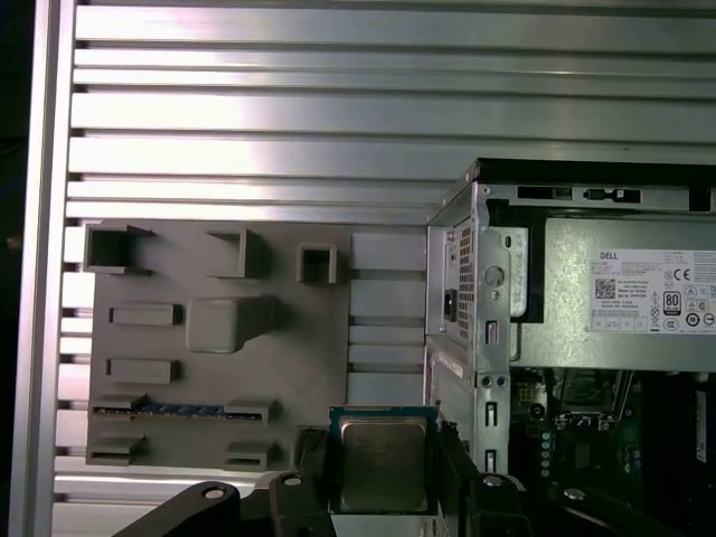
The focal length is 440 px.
distance camera to the spot at pixel <341, 345>:
37.4 cm
est. distance the spot at pixel <561, 397> to the spot at pixel <216, 63>:
41.1 cm
measured depth of the spot at pixel <603, 383>:
35.9 cm
Euclidean the spot at pixel <364, 97>–the spot at pixel <403, 244>:
13.4 cm
the spot at pixel <603, 383> distance from the spot at pixel <73, 25>:
55.5 cm
camera depth of the spot at pixel <73, 25>:
39.3 cm
the spot at pixel <364, 97> distance from viewpoint:
38.7 cm
